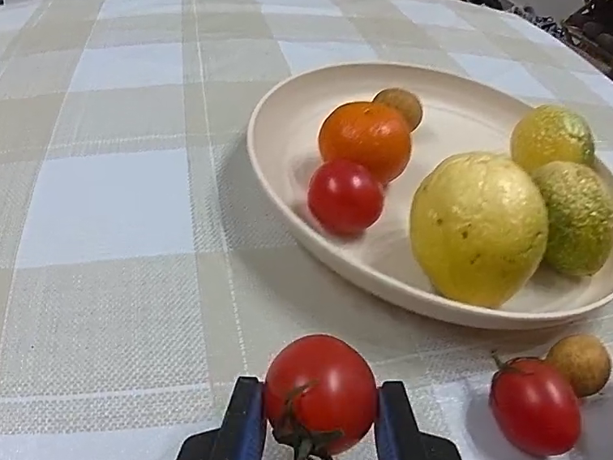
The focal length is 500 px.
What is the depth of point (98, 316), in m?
0.196
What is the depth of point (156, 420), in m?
0.169
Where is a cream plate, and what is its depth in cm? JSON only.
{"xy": [465, 116], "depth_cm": 34.9}
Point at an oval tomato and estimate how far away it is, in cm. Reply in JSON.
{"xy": [348, 196], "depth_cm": 22.8}
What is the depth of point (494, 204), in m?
0.188
